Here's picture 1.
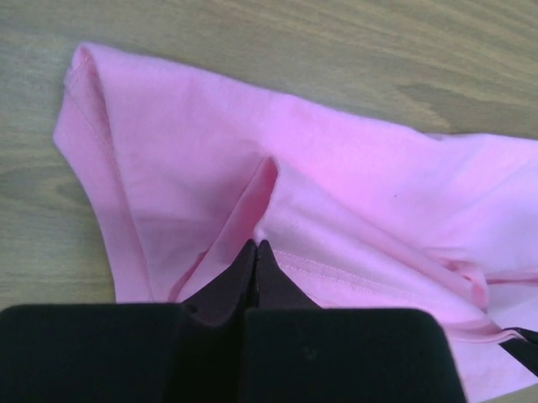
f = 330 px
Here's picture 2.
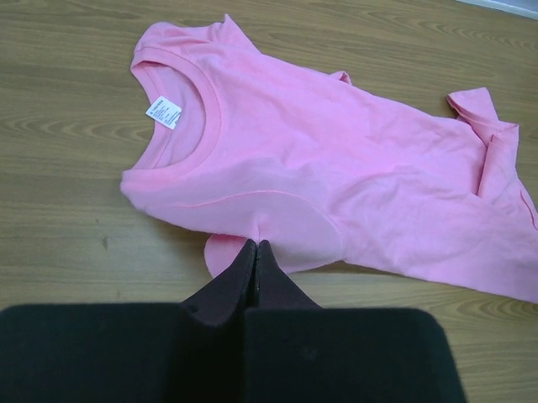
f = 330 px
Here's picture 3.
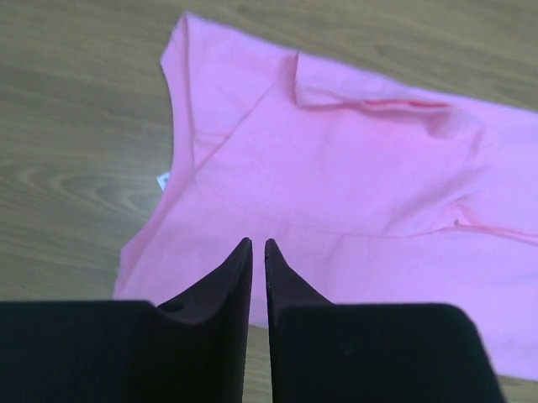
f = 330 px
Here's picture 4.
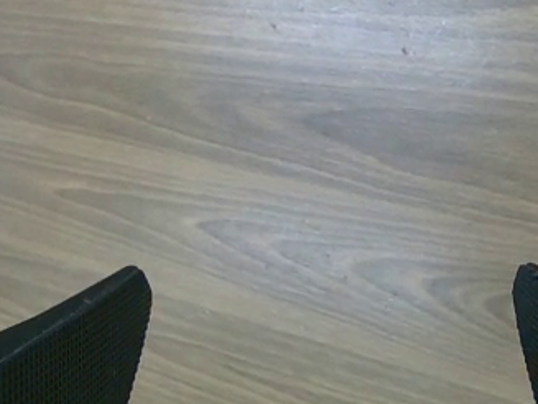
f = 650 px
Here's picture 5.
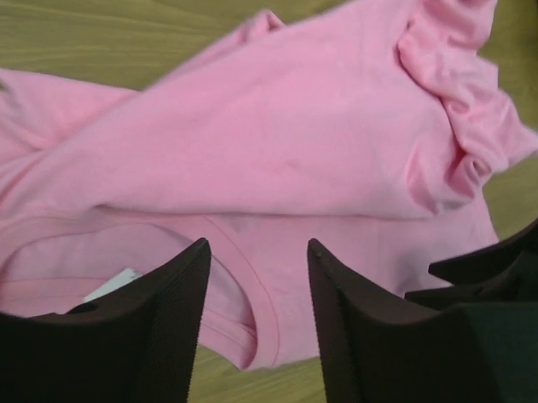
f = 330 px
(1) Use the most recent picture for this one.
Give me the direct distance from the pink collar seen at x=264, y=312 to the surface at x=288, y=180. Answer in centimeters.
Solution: 10.3 cm
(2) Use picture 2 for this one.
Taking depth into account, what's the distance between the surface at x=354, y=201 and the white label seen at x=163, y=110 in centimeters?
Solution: 25.8 cm
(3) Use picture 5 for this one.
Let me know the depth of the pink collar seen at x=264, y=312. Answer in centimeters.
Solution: 25.6 cm
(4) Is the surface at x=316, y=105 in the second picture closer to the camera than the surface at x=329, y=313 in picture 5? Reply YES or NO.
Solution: NO
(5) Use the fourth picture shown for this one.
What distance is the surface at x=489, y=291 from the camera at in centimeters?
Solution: 28.6 cm
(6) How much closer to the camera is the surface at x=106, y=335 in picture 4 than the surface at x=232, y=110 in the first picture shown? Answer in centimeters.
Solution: 2.4 cm
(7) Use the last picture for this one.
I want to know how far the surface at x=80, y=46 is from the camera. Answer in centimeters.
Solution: 21.4 cm
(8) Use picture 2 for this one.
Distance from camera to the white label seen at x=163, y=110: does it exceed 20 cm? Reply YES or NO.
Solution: YES
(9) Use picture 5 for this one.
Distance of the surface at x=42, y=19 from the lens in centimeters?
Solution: 20.6 cm
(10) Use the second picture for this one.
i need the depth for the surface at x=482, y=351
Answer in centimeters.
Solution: 42.5 cm
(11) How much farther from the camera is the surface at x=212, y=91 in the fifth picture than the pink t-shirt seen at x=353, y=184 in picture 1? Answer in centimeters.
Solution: 4.7 cm
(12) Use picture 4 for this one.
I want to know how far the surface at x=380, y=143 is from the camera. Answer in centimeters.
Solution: 30.1 cm
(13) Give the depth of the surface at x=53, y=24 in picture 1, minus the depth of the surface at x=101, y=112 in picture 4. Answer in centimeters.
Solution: -25.0 cm
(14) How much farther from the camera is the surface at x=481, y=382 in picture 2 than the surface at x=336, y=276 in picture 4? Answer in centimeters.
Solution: 9.4 cm
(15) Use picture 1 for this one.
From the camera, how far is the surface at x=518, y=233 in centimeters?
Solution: 25.8 cm
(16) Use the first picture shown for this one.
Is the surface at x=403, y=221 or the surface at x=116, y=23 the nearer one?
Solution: the surface at x=116, y=23
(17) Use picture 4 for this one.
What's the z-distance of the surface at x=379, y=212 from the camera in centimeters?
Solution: 30.6 cm
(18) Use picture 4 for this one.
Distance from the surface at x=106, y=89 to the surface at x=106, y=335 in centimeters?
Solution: 26.5 cm
